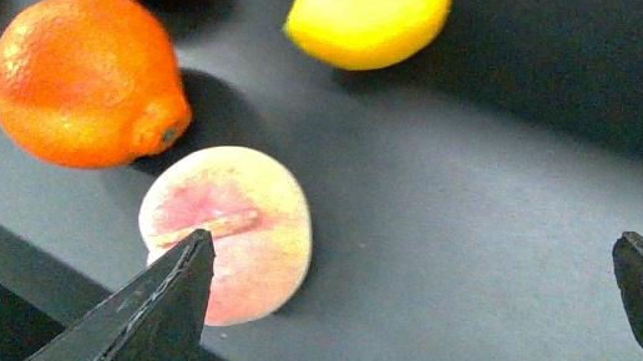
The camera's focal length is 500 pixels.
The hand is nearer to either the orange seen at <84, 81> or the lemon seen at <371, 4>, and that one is the lemon.
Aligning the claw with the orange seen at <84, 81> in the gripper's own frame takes 139 mm to the left and 21 mm down.
